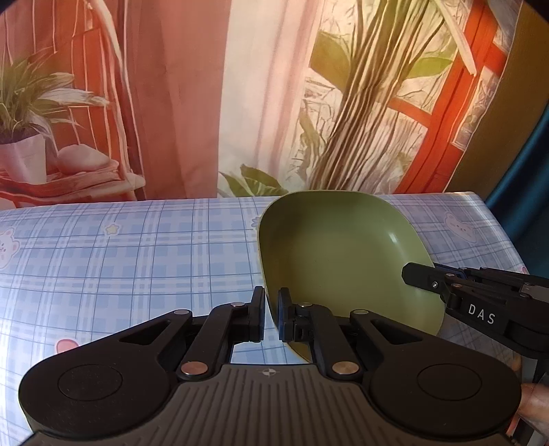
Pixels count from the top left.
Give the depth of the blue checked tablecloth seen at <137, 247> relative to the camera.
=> The blue checked tablecloth seen at <137, 247> sits about 20.8 centimeters away.
